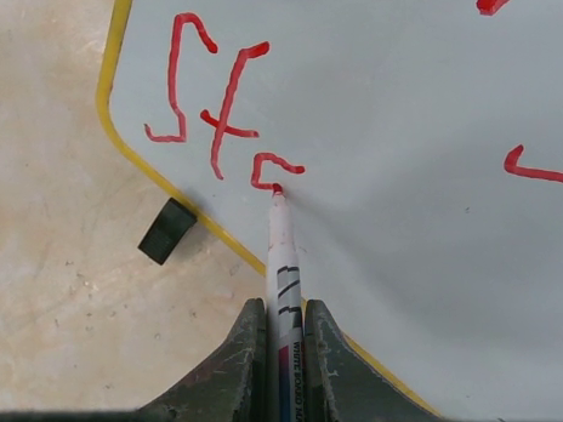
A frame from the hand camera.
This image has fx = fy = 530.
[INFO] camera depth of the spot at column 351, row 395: 78 millimetres
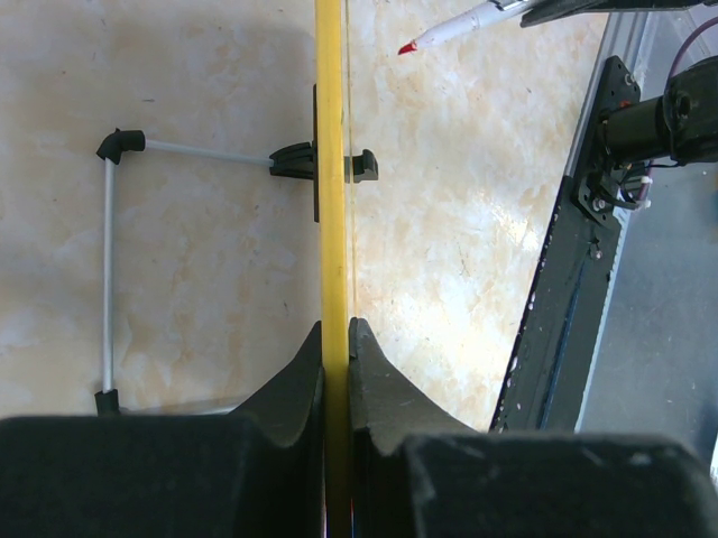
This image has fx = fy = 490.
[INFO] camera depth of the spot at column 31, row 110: 229 millimetres
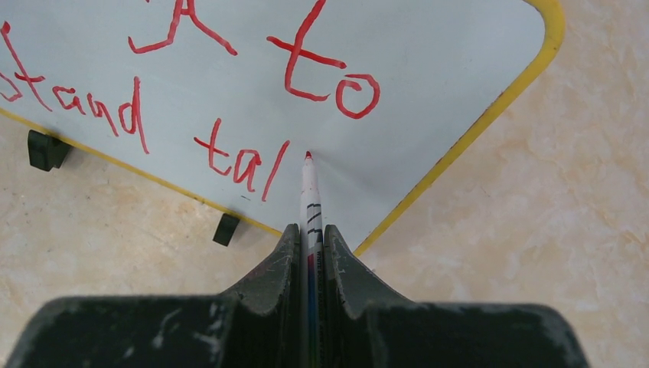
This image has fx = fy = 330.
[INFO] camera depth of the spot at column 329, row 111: 167 millimetres
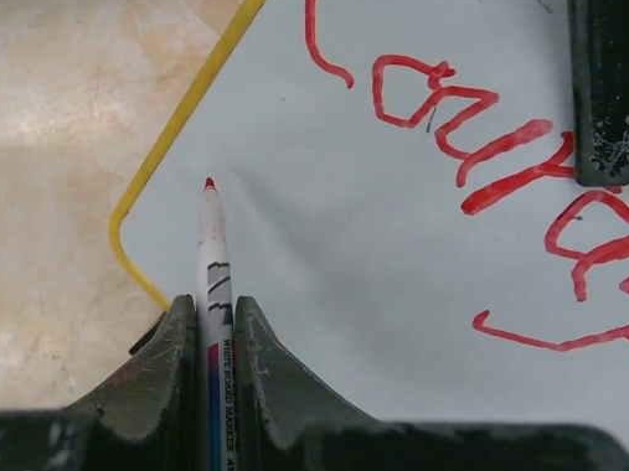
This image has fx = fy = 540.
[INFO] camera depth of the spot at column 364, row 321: 202 millimetres
